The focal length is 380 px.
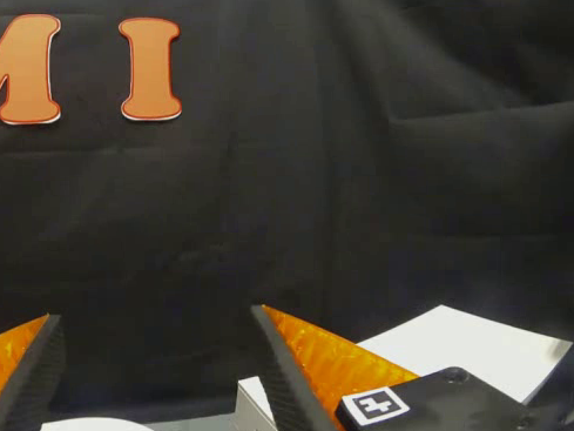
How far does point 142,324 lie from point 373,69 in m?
1.156

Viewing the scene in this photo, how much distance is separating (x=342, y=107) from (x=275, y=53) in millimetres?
304

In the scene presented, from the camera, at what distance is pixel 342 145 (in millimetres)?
1270

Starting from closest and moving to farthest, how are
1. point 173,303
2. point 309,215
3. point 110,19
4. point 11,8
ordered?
1. point 11,8
2. point 110,19
3. point 173,303
4. point 309,215

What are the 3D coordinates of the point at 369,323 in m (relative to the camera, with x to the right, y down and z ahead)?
(0.309, 0.428, 1.289)

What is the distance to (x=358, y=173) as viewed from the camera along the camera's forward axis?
4.097 feet

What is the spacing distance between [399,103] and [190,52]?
2.190 ft

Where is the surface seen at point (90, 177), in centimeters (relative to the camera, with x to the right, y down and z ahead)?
(-51.8, -10.9, 92.3)

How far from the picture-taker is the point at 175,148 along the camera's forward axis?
1.054m

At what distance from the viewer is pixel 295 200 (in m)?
1.276

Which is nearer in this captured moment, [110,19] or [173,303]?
[110,19]

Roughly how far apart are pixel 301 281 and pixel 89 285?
2.278 feet

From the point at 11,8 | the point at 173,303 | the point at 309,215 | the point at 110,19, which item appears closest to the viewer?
the point at 11,8

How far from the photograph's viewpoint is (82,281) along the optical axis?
37.61 inches

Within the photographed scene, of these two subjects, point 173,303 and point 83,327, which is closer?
point 83,327

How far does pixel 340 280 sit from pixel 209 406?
71.3 cm

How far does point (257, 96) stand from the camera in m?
1.175

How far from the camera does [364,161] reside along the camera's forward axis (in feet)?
4.025

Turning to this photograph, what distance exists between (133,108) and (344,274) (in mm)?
929

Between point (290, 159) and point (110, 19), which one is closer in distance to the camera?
point (110, 19)

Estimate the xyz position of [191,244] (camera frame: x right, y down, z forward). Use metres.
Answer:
(-0.278, 0.103, 1.120)

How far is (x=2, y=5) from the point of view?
673 mm

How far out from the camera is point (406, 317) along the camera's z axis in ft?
3.889
